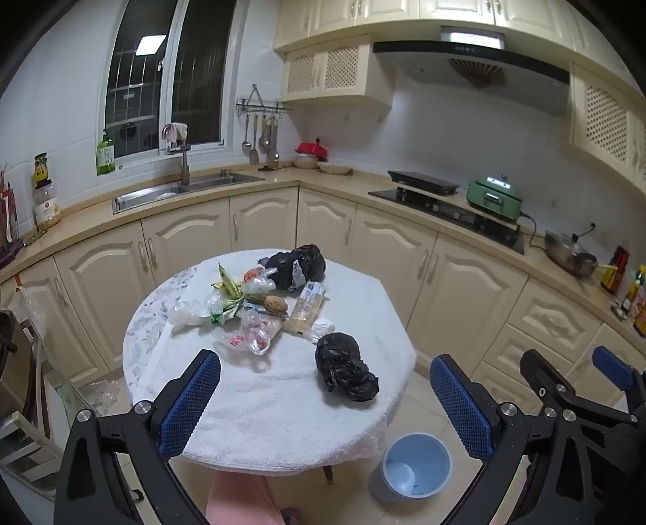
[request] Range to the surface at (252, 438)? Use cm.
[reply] 26.1 centimeters
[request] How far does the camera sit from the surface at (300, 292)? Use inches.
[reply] 19.9 inches
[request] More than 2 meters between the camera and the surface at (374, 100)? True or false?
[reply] false
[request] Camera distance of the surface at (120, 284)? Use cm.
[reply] 81.1 centimeters
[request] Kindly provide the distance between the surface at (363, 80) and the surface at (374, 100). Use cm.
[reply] 15.9 centimeters
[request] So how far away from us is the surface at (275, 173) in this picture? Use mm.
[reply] 1462 millimeters
